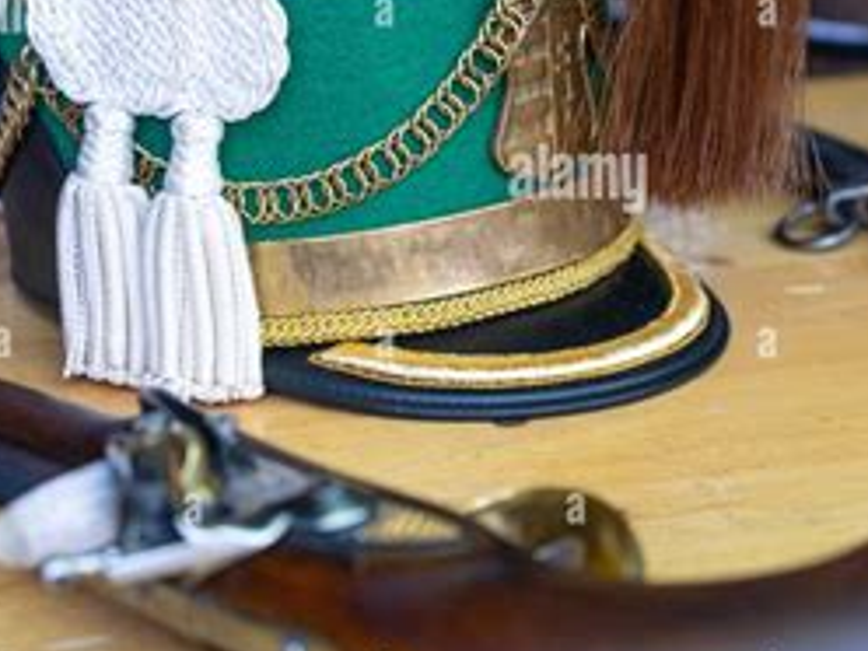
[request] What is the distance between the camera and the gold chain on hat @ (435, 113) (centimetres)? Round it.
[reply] Somewhere near 118 centimetres.
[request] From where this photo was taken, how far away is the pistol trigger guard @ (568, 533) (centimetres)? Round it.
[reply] The depth is 98 centimetres.
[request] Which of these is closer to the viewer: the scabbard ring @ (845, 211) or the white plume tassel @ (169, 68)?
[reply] That's the white plume tassel.
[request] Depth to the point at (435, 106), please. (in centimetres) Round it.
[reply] Around 118 centimetres.
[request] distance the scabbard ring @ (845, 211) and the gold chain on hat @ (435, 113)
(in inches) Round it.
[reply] I get 9 inches.
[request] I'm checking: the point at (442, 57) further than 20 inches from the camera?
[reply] yes
